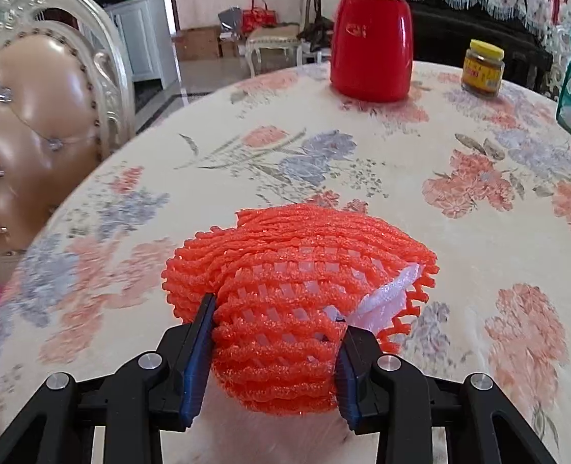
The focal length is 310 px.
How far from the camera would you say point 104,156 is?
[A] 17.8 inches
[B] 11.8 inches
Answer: [A]
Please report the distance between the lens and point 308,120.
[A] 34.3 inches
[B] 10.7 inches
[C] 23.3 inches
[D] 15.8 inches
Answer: [D]
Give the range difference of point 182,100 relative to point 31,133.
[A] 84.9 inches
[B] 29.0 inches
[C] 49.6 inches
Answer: [A]
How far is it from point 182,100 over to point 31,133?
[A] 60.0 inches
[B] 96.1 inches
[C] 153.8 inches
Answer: [B]
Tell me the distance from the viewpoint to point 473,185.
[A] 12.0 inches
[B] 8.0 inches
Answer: [A]
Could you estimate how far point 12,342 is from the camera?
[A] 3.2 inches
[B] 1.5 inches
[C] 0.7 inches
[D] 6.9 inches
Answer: [D]
